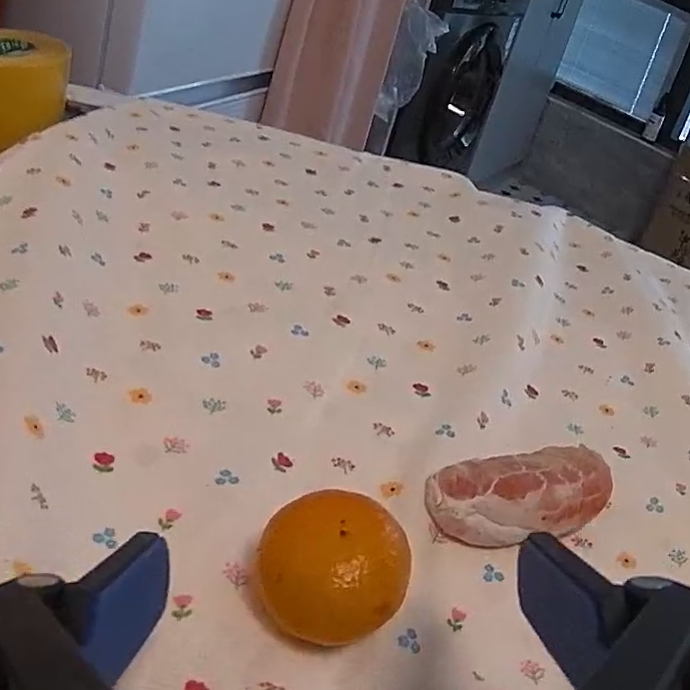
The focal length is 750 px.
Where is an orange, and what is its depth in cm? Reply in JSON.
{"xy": [335, 567], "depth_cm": 17.2}
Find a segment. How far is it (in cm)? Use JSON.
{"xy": [518, 494], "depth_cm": 22.2}
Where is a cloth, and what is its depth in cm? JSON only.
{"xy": [255, 301], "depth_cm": 30.2}
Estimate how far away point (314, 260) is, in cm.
34.3
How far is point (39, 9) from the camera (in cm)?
82.9
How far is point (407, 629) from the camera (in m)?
0.195
